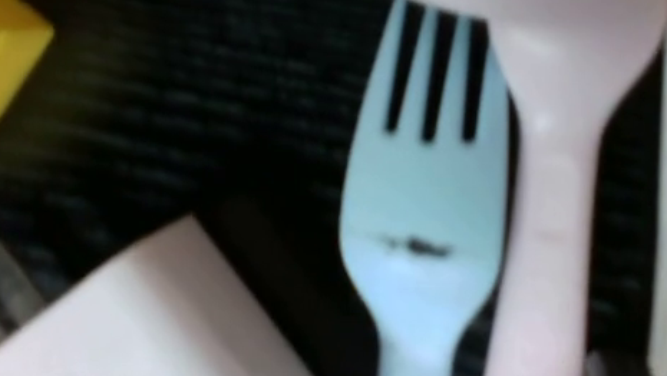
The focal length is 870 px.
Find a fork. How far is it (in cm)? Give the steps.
Position in the image: (423, 203)
Edges: (341, 250), (500, 259)
Apparent span = √((500 - 341)² + (259 - 250)²) = 159 px
Real span ≈ 2.8 cm
Depth = focal length · real span / apparent span = 870 · 2.8 / 159 = 15.3 cm
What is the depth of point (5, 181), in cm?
16.9
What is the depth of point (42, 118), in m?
0.166
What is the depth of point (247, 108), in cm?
16.1
